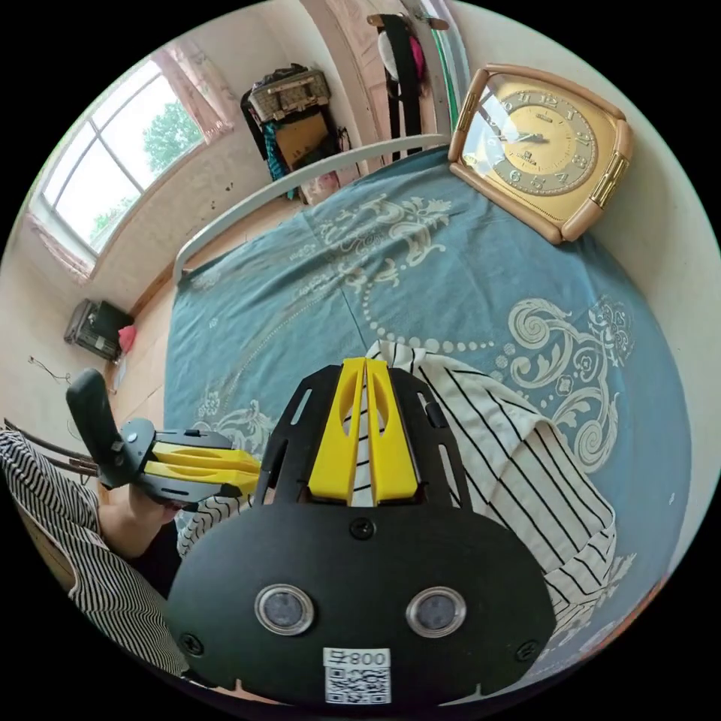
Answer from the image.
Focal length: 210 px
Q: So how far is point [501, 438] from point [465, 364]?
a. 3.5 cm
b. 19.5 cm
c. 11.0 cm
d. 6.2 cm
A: c
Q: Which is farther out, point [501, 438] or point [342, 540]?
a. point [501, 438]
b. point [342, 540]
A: a
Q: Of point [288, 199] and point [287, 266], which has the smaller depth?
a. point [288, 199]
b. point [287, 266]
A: b
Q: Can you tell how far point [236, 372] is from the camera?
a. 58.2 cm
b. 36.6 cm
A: b
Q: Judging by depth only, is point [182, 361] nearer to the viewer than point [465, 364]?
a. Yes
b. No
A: b
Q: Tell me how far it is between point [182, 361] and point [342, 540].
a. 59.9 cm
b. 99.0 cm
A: a
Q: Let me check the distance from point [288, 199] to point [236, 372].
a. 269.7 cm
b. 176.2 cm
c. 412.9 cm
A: a
